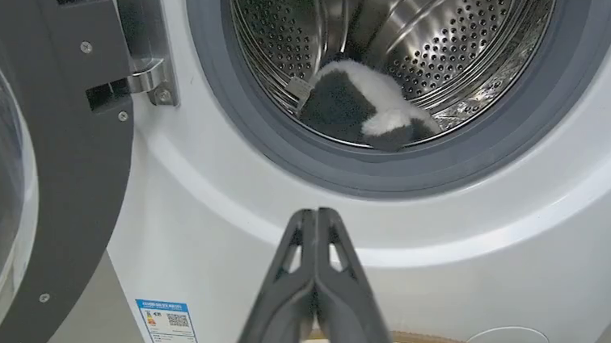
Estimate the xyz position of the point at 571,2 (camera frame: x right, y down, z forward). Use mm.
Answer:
(224, -142, 337)

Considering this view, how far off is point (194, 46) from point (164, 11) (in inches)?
1.38

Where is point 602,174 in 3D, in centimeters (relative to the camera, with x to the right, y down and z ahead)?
(28.7, 0.2, 36.8)

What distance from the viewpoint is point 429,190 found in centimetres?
41.0

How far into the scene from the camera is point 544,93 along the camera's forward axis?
358mm

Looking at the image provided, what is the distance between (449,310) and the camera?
1.527 ft

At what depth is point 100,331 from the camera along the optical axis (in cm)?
64.4

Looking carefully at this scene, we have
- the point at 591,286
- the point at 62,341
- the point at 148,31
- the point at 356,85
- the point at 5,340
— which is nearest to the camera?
the point at 5,340

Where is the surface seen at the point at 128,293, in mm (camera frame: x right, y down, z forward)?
(-237, 163, 526)

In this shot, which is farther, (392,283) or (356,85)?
(356,85)

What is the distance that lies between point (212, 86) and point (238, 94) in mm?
25

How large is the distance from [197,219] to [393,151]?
23.5 centimetres

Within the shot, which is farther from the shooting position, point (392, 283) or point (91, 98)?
point (392, 283)

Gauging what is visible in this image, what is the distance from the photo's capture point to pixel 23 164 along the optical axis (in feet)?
0.778

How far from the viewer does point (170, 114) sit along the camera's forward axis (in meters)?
0.409

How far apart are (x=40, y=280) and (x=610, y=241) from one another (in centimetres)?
53.9

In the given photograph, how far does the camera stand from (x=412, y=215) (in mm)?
428

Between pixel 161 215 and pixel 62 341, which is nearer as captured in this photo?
pixel 161 215

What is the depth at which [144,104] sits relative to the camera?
0.397 m

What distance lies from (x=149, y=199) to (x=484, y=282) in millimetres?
389

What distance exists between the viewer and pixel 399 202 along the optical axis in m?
0.423

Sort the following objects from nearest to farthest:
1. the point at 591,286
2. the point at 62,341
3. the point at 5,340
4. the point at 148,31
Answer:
the point at 5,340, the point at 148,31, the point at 591,286, the point at 62,341

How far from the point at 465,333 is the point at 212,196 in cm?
36.2
